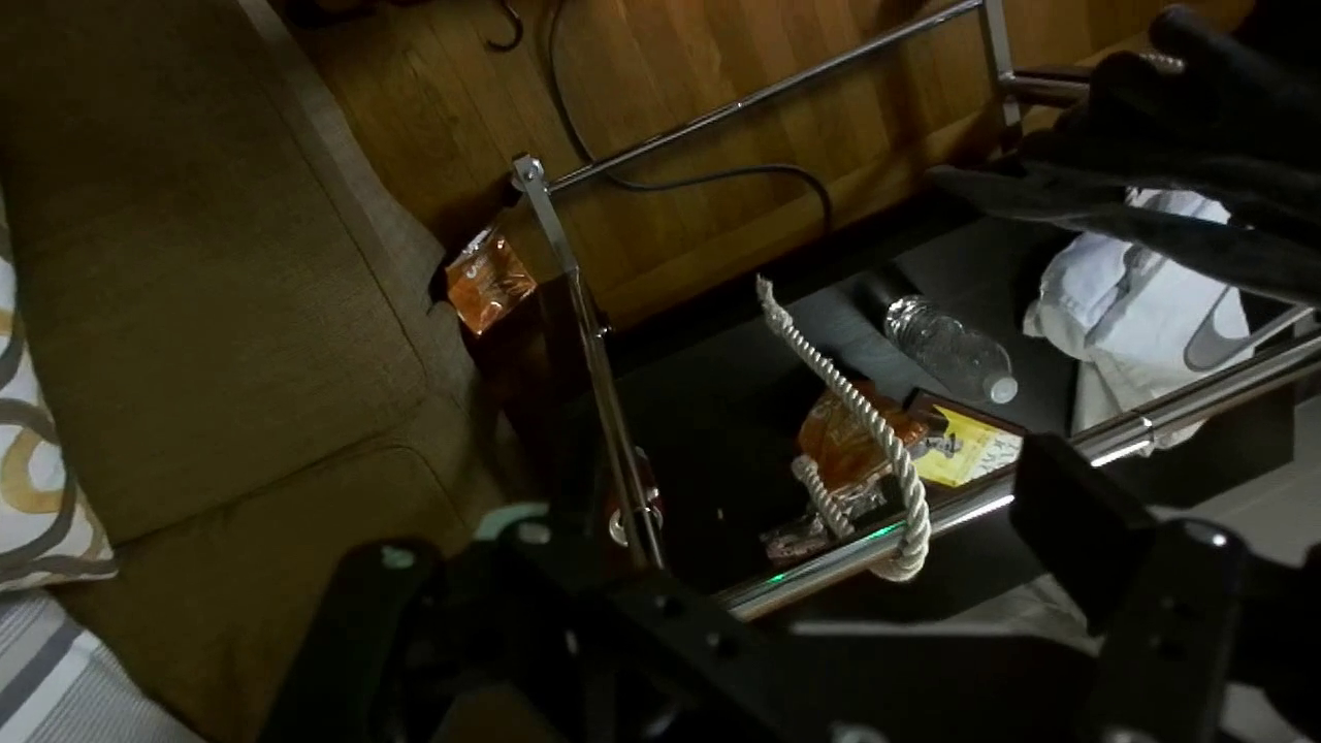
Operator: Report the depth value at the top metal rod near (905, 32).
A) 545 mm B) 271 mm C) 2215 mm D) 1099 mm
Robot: D
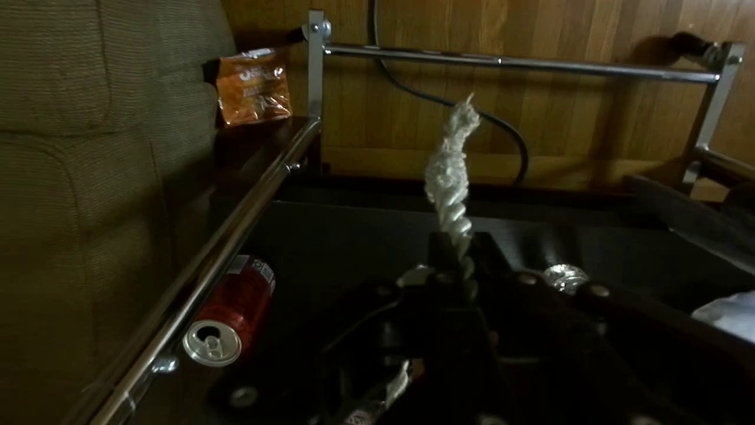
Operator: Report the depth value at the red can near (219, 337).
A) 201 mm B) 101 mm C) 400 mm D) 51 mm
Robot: C
